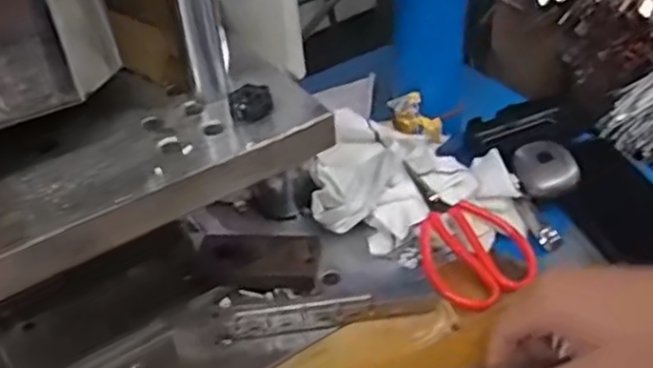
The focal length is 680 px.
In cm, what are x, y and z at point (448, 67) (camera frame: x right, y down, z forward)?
(10.5, -10.0, 57.8)

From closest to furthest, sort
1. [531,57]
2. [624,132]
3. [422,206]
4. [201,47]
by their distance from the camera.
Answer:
[201,47] → [422,206] → [624,132] → [531,57]

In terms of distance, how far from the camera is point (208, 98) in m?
0.390

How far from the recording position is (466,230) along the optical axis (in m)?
0.503

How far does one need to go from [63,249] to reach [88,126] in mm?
86

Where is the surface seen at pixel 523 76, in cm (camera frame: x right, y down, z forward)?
(53.5, -29.1, 184.0)

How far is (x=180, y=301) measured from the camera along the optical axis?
19.46 inches

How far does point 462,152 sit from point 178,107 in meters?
0.268

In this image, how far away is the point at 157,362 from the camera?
45.7 cm

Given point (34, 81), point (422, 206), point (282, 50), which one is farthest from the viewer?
point (422, 206)

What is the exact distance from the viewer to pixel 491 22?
178.9 centimetres

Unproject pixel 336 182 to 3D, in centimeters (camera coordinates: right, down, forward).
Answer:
(0.8, -0.1, 53.6)

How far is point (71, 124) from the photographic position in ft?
1.253

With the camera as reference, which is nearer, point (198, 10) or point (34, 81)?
point (34, 81)

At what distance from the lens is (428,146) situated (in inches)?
20.64

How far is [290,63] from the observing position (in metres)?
0.472

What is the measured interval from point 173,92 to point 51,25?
11.0cm

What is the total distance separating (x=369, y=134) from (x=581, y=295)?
0.229 m

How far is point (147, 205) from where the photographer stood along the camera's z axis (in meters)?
0.336

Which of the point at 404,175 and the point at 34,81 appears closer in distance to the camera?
the point at 34,81

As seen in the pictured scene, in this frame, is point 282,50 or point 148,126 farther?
point 282,50

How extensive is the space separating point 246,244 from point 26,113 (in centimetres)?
22.0

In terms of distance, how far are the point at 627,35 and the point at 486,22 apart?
1.115m
